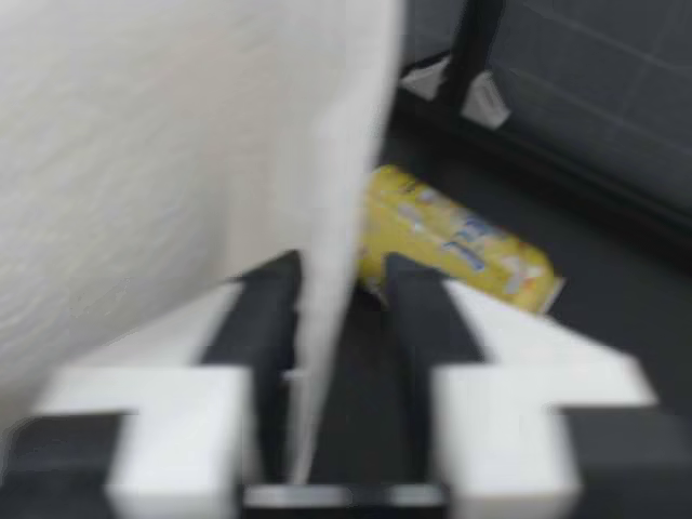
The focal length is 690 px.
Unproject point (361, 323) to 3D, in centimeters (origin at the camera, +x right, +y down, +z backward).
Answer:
(1.1, 3.1, -39.5)

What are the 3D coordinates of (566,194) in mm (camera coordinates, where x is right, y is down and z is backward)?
(163, -55, -501)

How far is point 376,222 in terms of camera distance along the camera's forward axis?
381mm

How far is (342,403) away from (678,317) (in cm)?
22.7

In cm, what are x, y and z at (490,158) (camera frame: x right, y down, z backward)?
(11.1, -8.4, -51.9)

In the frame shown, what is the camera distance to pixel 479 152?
0.521m

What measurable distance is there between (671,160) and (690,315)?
0.437ft

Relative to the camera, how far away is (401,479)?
1.097 ft

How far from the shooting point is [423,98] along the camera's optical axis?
55.6 centimetres

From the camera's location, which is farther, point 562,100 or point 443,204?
point 562,100

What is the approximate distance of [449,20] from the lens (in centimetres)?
60.5

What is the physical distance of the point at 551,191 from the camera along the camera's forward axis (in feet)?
1.646

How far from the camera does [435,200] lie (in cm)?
39.4

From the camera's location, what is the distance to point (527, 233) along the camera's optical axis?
1.532 feet

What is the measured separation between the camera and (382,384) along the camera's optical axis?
0.369 m

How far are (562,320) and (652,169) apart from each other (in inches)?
6.97

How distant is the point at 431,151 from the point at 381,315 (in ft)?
0.550

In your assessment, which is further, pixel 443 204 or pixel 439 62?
pixel 439 62

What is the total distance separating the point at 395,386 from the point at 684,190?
11.33 inches

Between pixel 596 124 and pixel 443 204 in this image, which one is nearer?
pixel 443 204

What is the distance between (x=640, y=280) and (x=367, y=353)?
0.647 feet
